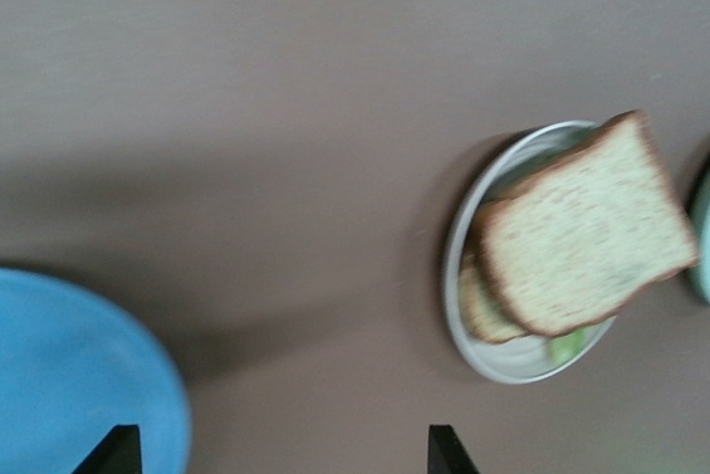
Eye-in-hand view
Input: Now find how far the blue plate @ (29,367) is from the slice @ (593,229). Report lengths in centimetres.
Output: 35.7 cm
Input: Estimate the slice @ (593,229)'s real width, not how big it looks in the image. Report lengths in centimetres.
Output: 14.8 cm
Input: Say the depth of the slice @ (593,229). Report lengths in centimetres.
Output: 33.5 cm
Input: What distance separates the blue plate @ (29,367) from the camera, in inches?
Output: 9.7 in
